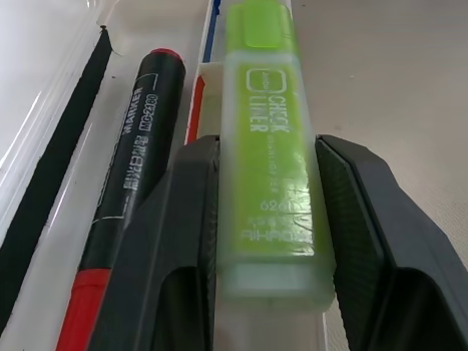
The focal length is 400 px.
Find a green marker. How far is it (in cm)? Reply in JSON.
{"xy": [275, 243], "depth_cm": 7.6}
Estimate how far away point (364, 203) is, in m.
0.068
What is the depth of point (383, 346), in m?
0.065
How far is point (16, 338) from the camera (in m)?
0.109
